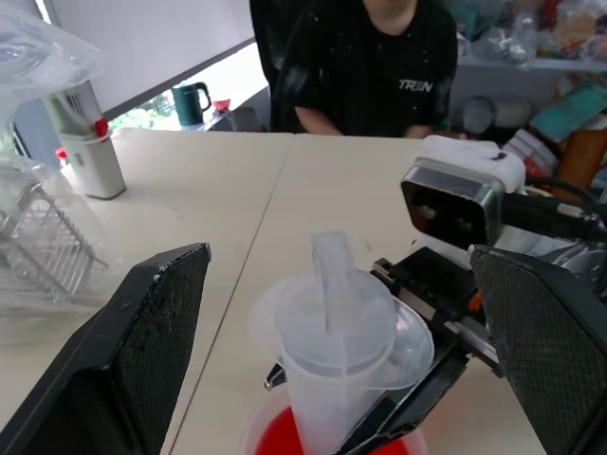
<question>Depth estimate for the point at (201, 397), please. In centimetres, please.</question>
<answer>approximately 30.7cm</answer>
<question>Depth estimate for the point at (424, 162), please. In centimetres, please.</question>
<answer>approximately 17.0cm</answer>
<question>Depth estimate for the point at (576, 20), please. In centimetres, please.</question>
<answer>approximately 127.0cm</answer>
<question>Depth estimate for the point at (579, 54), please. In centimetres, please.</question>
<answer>approximately 129.9cm</answer>
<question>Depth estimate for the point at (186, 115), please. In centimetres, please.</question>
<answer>approximately 148.6cm</answer>
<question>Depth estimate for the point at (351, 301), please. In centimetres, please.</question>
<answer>approximately 12.2cm</answer>
